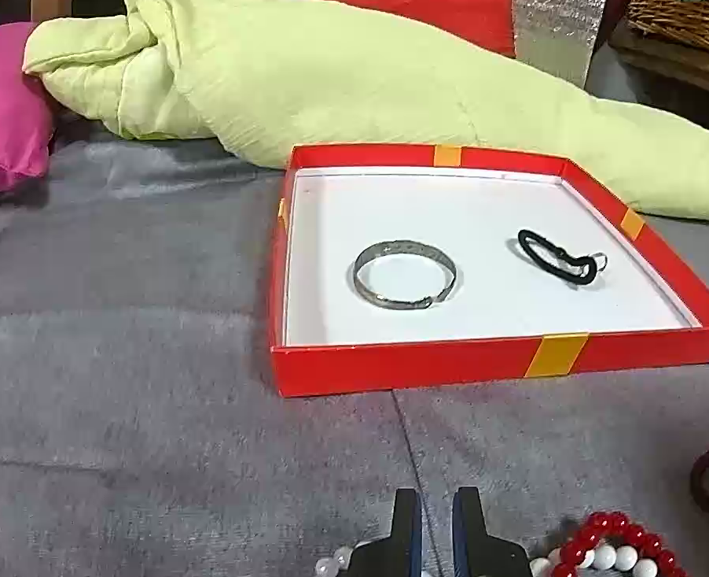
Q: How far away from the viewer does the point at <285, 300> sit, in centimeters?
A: 26.7 centimeters
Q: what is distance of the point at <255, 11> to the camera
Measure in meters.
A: 0.405 meters
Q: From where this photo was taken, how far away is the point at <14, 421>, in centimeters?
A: 18.8 centimeters
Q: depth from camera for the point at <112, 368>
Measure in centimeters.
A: 22.2 centimeters
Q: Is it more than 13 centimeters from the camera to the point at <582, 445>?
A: Yes
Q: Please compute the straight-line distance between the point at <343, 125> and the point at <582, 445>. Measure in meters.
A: 0.333 meters
